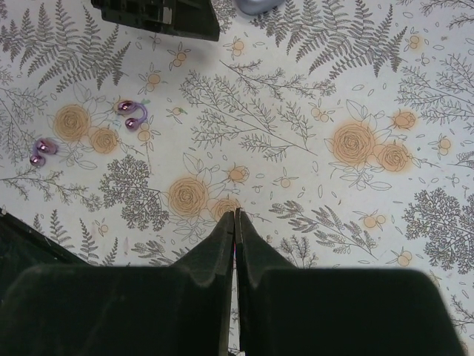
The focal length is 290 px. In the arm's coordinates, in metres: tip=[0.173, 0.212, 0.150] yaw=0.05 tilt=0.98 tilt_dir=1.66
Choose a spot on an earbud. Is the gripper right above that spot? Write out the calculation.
Earbud: pixel (43, 144)
Where the gripper would land: (246, 215)
Offset right in the picture: about -0.204 m
Offset up in the picture: about 0.070 m
Picture right, in the arm's axes = (cos(yaw), sin(yaw)) = (cos(0.05), sin(0.05)) = (0.999, 0.050)
Picture up, in the arm's axes = (-sin(yaw), cos(yaw)) = (-0.050, 0.999)
Move = offset right * picture right + offset up * picture up = -0.204 * (0.999, 0.050) + 0.070 * (-0.050, 0.999) = (-0.207, 0.060) m
Target = tip + move = (0.173, 0.212) + (-0.207, 0.060) = (-0.034, 0.272) m
Length of the move = sqrt((-0.207)^2 + 0.060^2) = 0.216 m
Lined up (within 0.02 m)? 0.216 >= 0.02, so no
